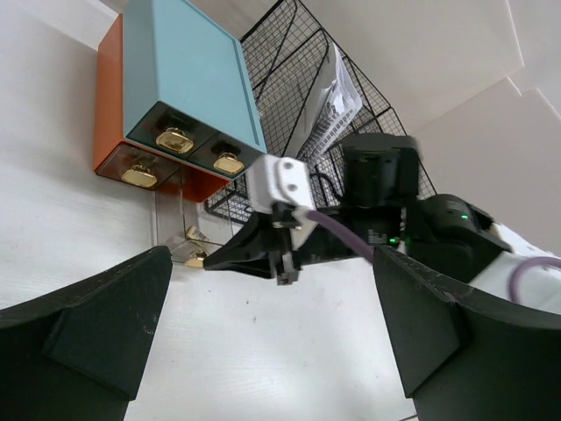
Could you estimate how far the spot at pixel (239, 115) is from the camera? Approx. 44.7 cm
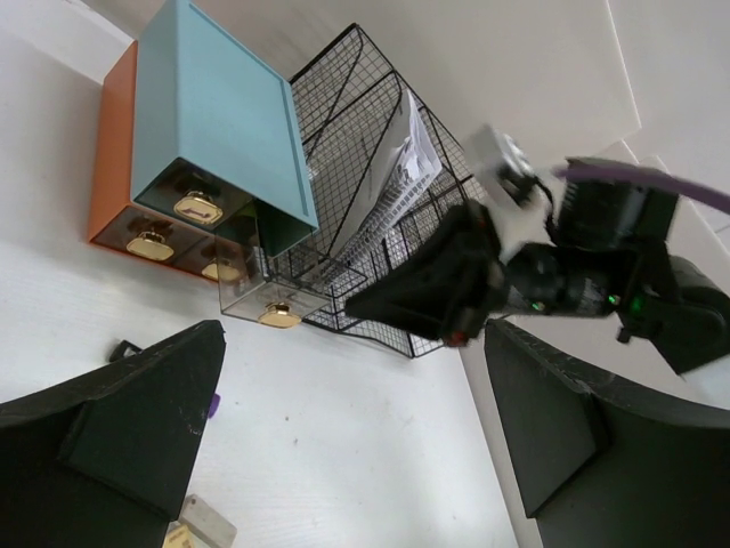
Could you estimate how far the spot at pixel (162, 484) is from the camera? Approx. 10.6 cm
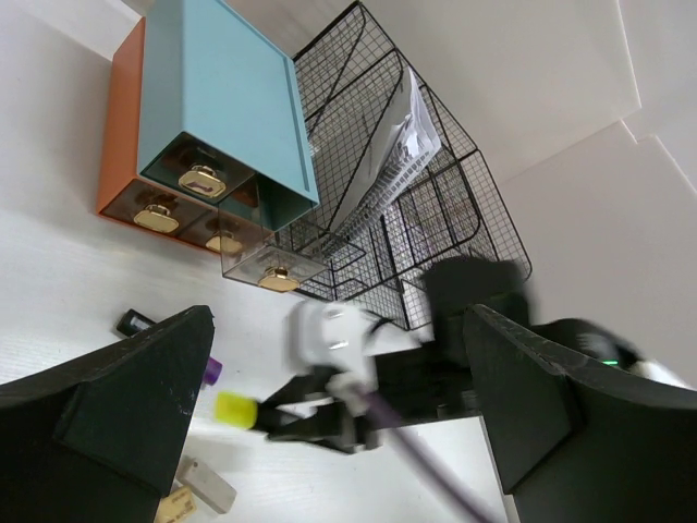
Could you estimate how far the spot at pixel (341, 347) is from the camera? Approx. 25.2 cm
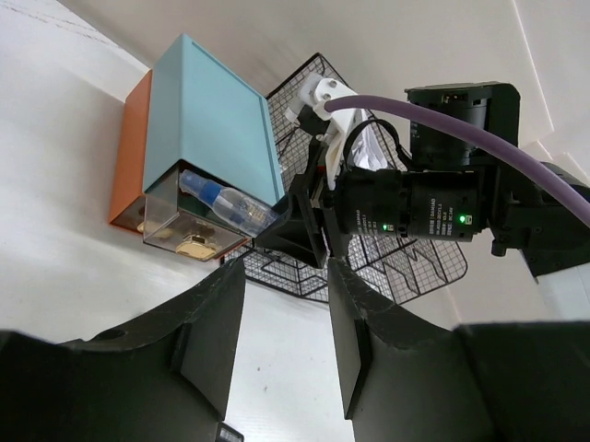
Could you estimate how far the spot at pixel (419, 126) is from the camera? Approx. 25.8 cm
